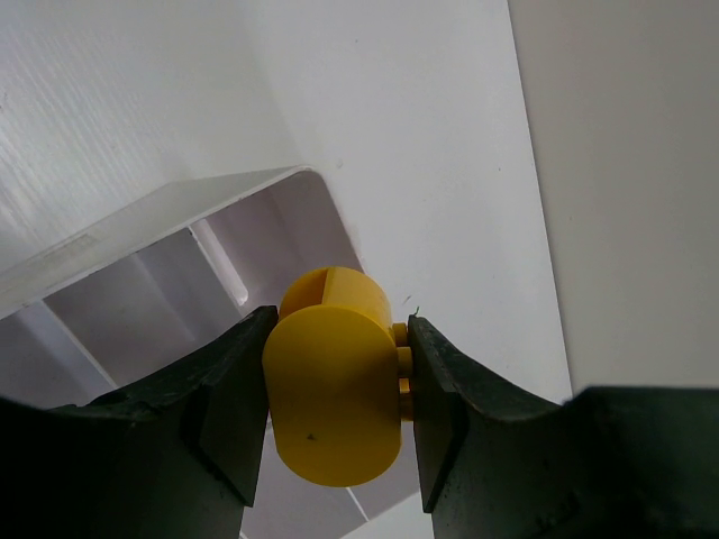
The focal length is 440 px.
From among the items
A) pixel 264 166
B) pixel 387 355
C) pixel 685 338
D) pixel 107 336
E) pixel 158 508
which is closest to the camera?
pixel 158 508

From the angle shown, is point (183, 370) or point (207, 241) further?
point (207, 241)

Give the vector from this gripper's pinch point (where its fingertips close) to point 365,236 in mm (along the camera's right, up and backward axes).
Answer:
(11, 47, -217)

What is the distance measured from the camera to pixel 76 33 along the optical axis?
21.8 cm

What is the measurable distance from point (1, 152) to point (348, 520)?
0.255 m

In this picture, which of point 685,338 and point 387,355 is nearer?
point 387,355

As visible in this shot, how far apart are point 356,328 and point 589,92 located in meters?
0.456

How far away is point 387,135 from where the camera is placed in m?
0.368

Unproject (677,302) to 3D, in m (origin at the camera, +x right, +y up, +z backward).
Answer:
(0.374, -0.034, -0.512)

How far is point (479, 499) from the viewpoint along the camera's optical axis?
2.55 inches

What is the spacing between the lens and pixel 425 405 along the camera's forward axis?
0.103 metres

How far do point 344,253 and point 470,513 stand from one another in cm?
12.6

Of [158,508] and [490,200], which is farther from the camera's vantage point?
[490,200]

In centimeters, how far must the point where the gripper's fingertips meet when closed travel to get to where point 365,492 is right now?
15.0

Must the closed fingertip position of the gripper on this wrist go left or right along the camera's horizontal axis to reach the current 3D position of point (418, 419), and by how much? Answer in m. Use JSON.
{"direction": "right", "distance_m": 0.021}

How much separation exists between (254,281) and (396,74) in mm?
209

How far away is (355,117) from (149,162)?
16.1cm

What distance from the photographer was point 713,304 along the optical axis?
1.590 feet

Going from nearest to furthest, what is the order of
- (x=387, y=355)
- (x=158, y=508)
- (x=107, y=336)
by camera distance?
(x=158, y=508) → (x=387, y=355) → (x=107, y=336)

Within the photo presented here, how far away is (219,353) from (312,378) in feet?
0.100

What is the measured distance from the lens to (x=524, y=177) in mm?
522

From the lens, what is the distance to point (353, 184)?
0.351m

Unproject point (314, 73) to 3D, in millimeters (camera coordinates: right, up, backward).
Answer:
(-32, 143, -313)

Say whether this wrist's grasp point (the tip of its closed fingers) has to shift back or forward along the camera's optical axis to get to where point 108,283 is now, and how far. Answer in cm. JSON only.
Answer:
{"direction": "forward", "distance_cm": 9.0}

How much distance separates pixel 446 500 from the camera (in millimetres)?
78

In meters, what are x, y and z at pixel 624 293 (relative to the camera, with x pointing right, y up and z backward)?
(0.336, -0.025, -0.555)

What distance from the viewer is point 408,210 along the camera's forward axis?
39.7 cm
